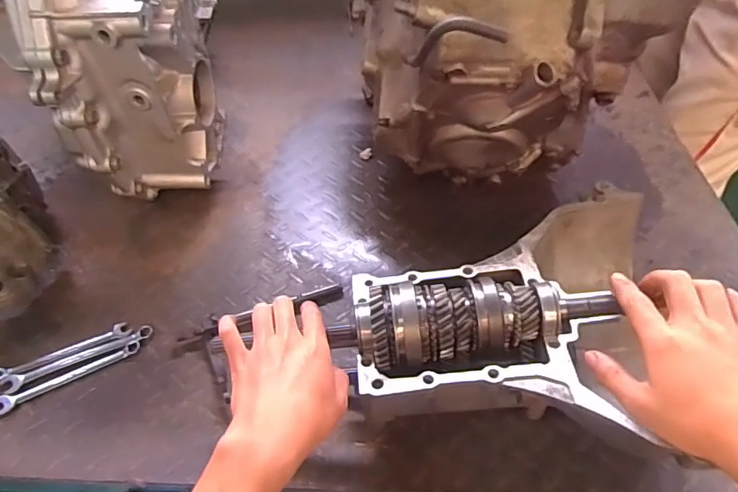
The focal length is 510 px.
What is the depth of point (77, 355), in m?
0.589
